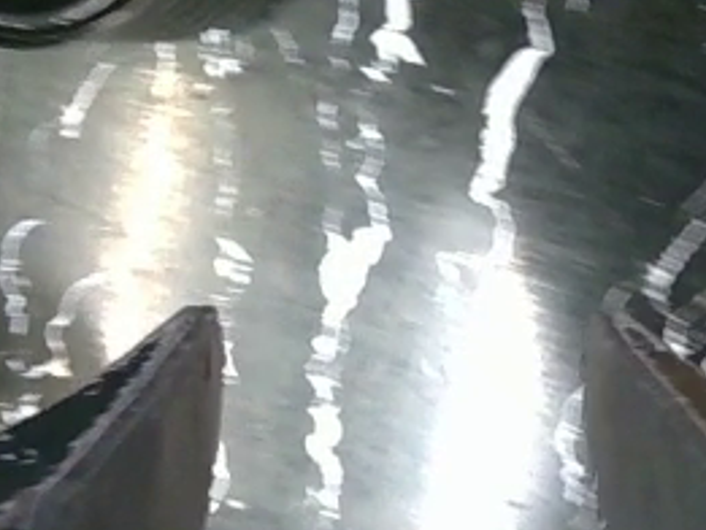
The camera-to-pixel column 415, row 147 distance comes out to 12.6 inches.
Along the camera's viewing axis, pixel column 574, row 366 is 12.8 inches out.
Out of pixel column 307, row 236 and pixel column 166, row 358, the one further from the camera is pixel column 307, row 236.
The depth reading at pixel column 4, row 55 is 13.5 inches.
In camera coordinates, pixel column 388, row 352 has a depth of 13.3 inches.
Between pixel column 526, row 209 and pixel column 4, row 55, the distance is 6.9 inches.
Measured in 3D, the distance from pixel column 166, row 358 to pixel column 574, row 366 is 8.7 inches.
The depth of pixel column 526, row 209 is 12.5 inches.
